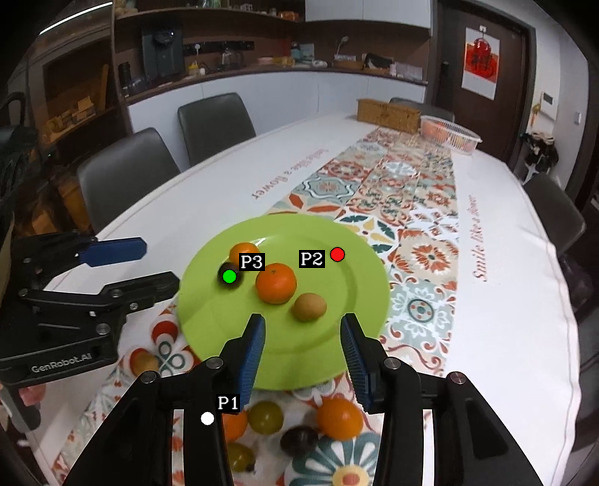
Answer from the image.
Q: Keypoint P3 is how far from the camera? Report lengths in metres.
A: 0.228
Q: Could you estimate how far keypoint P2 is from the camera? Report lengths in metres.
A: 0.264
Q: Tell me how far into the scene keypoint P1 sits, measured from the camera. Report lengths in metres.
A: 0.049
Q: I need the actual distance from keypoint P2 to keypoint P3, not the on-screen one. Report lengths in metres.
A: 0.122
